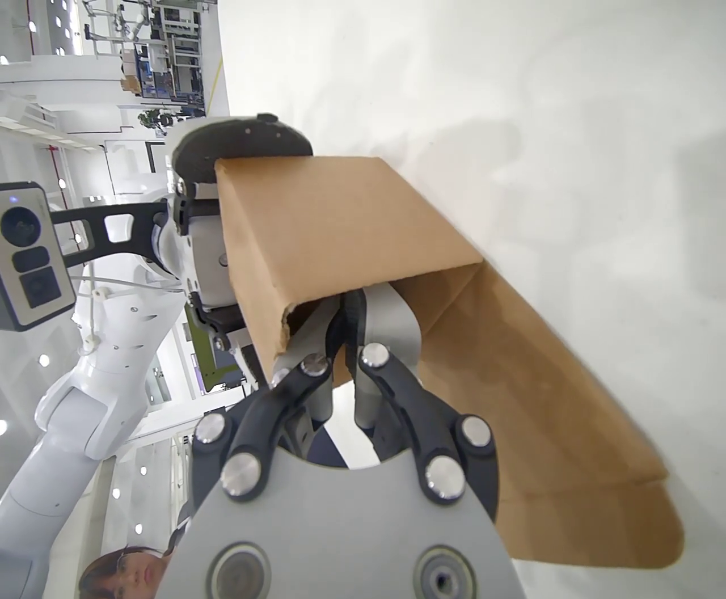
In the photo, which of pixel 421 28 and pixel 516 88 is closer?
pixel 516 88

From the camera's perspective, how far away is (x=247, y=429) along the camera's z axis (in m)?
0.064

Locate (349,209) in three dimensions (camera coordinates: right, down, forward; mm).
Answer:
(-1, -29, 106)

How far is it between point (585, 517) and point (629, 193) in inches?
4.07

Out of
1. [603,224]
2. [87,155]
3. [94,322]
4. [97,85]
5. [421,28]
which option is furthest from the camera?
[87,155]

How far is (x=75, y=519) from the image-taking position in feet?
11.190

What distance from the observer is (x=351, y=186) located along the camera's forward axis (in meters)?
0.115

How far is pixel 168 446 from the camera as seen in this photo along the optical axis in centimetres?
560.9

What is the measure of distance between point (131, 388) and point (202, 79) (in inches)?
224.79

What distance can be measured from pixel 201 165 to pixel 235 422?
0.098m

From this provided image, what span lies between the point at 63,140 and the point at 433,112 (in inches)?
306.84

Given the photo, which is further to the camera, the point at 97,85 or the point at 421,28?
the point at 97,85

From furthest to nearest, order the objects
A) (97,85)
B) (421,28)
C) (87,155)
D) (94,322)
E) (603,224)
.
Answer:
(87,155)
(97,85)
(94,322)
(421,28)
(603,224)

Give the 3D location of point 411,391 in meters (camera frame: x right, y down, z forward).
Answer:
(0.016, 0.029, 0.072)

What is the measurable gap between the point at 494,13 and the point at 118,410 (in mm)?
492

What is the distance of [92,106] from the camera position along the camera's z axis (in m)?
4.453

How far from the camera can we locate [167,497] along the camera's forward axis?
4843mm

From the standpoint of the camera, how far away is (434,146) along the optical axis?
0.107m

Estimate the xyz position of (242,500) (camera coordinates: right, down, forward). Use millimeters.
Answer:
(-21, 42, 50)

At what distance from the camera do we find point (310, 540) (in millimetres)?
46

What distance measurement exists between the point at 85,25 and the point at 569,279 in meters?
7.101

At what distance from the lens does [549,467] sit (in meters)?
0.089

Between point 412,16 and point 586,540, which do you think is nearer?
point 586,540
